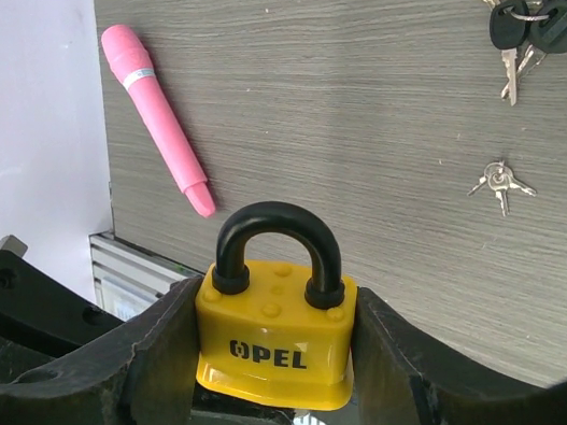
Operator: With a barrier placed midway between the yellow padlock at (x=275, y=307) and the thin metal key at (x=497, y=178), which side of it in the image, right or left, would the arm reach to grab the thin metal key at (x=497, y=178)?
Robot: right
Operator: Would the thin metal key at (x=497, y=178) mostly fit inside a crop of the image's left half?
Robot: no
Operator: Is `depth(the thin metal key at (x=497, y=178)) - depth(the yellow padlock at (x=275, y=307))` negative or positive?
Robot: positive
